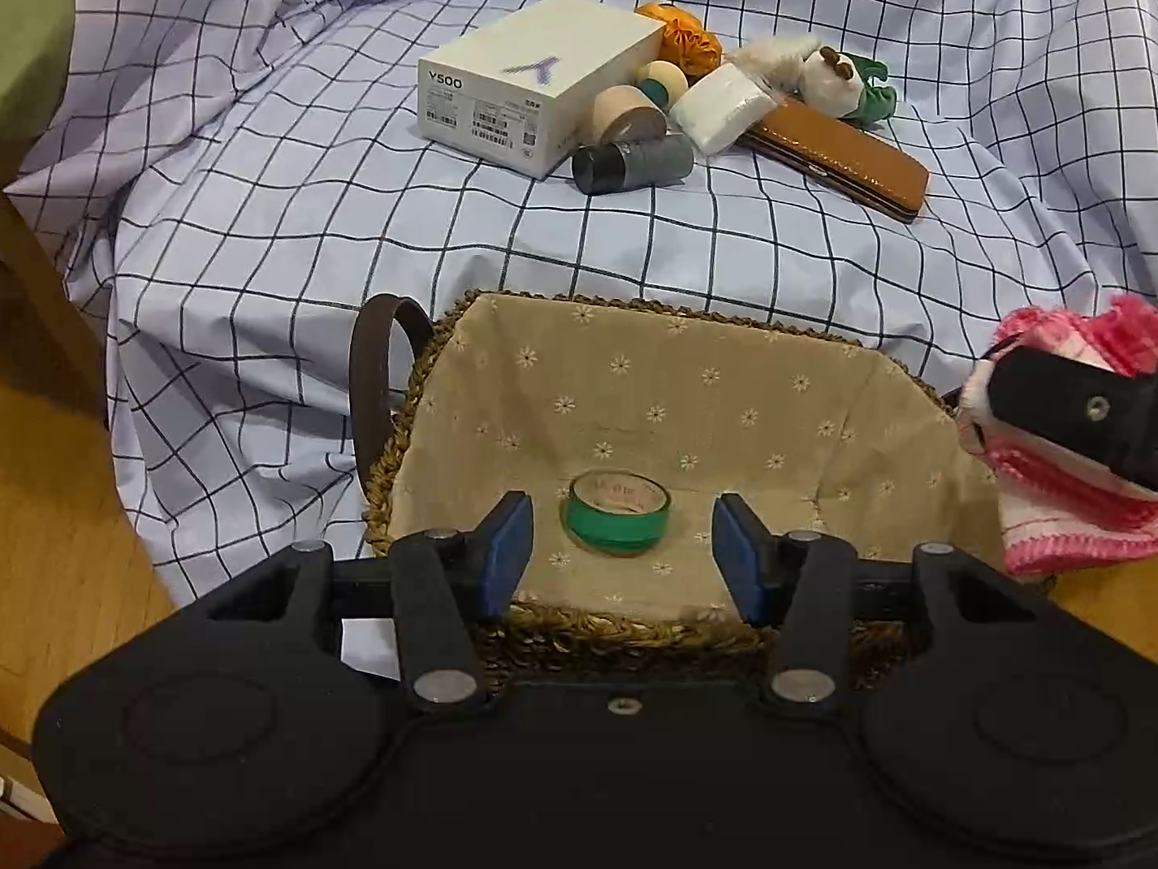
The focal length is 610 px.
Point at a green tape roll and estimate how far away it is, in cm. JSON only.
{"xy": [616, 511], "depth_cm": 26.7}
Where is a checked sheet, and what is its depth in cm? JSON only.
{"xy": [256, 226], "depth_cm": 29.0}
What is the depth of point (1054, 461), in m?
0.115
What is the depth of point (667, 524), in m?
0.275
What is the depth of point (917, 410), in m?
0.280
